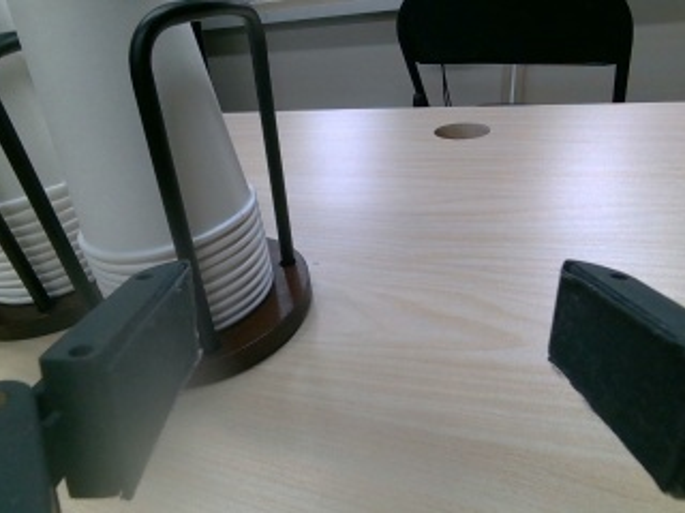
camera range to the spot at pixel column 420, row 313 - 21 cm.
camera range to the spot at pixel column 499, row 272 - 23 cm.
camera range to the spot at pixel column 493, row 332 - 19 cm.
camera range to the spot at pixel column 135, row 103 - 15 cm.
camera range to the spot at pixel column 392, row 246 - 26 cm.
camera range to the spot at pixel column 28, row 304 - 23 cm.
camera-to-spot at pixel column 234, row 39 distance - 166 cm.
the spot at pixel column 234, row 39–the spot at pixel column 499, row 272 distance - 170 cm.
